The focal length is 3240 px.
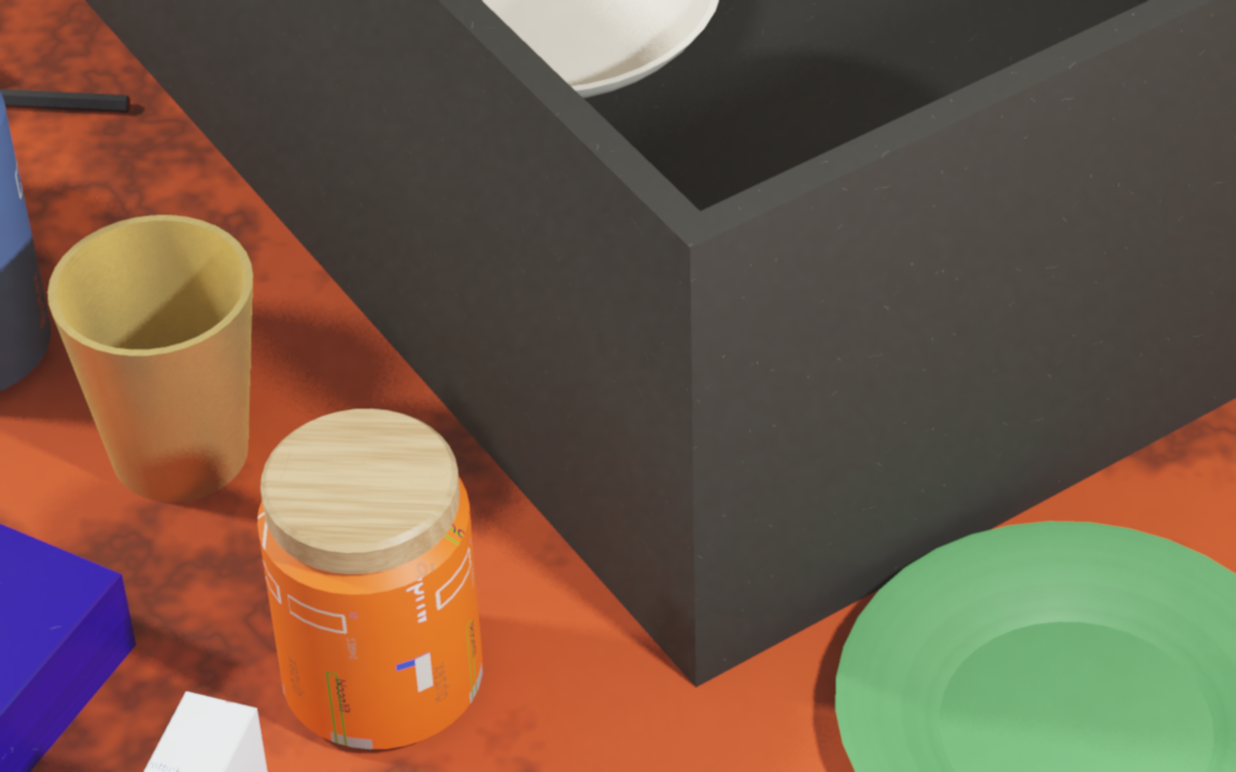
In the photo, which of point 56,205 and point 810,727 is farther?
point 56,205

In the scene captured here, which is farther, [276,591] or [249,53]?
[249,53]

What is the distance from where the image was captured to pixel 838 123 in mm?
1406

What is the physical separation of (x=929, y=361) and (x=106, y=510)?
333mm

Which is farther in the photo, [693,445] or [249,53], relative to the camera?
[249,53]

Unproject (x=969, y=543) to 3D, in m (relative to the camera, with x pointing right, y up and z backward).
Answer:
(0.132, -0.059, -1.213)

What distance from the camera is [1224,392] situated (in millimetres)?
1279

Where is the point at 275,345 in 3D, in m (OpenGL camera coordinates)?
(-0.140, 0.016, -1.322)

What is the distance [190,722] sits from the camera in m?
1.088

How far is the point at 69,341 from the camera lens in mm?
1203

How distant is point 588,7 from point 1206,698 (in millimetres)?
399

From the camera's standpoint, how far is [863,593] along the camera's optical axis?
121.7 centimetres

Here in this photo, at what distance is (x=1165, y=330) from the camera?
1.226 metres

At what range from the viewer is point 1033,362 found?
46.76 inches

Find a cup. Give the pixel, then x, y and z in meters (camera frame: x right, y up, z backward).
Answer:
(173, 392), at (-0.166, -0.002, -1.208)

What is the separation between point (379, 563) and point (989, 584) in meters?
0.243

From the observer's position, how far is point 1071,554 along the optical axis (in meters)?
1.212

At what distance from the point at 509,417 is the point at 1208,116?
0.939ft
